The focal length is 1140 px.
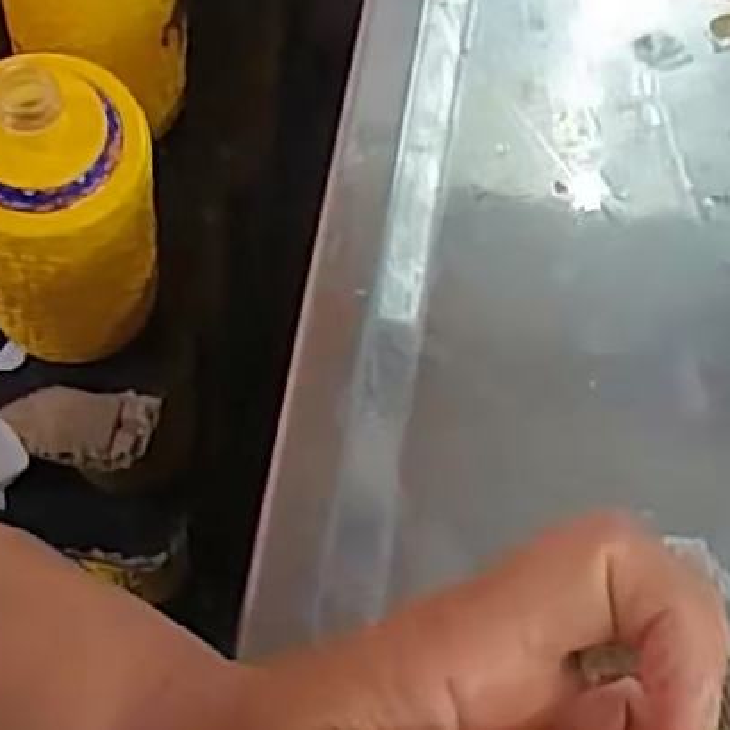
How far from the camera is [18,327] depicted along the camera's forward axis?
54.3 cm

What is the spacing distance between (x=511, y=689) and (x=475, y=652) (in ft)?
0.04

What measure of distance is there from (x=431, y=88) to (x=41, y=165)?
158 mm

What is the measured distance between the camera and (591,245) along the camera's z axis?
45.5cm

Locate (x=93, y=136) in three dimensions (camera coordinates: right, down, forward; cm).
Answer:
(-10.8, -9.1, 44.6)

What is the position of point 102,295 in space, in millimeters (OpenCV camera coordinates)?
(-121, -32, 516)

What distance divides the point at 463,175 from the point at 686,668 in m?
0.28

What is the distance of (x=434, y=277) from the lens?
433mm

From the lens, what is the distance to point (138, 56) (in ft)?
1.77

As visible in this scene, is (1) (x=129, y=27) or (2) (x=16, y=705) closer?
(2) (x=16, y=705)

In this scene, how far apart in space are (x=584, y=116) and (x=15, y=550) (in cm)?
29.7

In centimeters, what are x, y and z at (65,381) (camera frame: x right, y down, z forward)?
(-15.8, 0.8, 58.8)

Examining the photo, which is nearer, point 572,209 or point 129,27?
point 572,209

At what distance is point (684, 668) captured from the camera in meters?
0.21

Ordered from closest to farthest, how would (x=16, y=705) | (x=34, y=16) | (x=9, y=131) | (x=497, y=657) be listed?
(x=497, y=657) < (x=16, y=705) < (x=9, y=131) < (x=34, y=16)

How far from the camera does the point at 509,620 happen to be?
21.9 centimetres

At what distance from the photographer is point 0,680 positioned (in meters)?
0.27

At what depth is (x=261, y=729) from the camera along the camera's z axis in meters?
0.22

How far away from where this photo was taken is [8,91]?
0.44 meters

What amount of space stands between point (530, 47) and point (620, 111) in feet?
0.15

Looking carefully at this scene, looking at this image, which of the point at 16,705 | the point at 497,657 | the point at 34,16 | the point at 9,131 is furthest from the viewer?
the point at 34,16

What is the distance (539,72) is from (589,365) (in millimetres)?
126

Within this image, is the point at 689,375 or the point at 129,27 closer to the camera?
the point at 689,375
